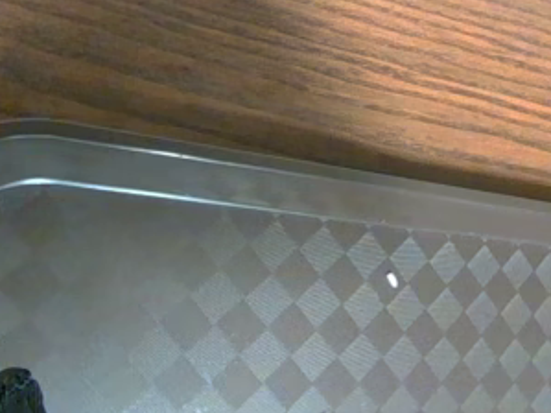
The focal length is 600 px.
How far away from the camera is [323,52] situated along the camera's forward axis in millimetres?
215

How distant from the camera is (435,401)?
22.0 cm

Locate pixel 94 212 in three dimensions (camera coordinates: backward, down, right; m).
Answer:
(-0.181, 0.002, -0.053)

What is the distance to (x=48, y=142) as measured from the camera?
16.9cm

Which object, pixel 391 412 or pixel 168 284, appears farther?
pixel 391 412

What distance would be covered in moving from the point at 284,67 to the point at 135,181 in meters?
0.07

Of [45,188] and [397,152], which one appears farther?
[397,152]

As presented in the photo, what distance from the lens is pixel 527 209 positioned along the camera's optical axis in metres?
0.24

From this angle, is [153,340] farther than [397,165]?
No

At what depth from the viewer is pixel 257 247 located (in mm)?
198

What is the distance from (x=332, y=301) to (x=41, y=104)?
112 mm

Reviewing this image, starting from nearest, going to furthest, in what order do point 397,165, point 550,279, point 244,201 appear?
point 244,201 < point 397,165 < point 550,279

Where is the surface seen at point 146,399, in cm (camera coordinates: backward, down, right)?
(-18.3, 5.7, -3.8)

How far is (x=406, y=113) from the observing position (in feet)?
0.74

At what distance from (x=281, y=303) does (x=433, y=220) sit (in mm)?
67

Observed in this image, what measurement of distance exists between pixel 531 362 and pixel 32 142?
0.20 metres

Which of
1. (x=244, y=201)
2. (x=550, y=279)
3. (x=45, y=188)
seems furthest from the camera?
(x=550, y=279)

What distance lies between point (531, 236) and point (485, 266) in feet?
0.09

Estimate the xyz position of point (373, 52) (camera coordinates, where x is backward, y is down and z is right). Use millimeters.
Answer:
(-223, -58, 37)

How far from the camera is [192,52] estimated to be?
19.7 centimetres

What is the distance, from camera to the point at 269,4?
0.21m

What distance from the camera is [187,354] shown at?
7.39 inches

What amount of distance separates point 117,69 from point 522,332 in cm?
18.2
